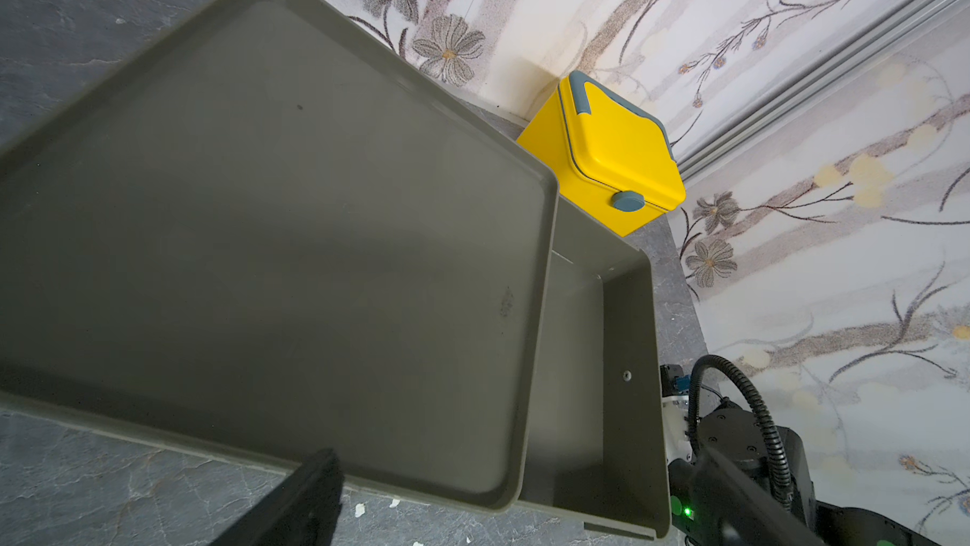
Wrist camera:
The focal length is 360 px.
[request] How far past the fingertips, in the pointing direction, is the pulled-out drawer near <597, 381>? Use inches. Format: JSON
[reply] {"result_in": 6.3}
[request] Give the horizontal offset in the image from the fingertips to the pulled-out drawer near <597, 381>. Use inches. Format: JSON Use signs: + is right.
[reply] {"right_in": 2.7}
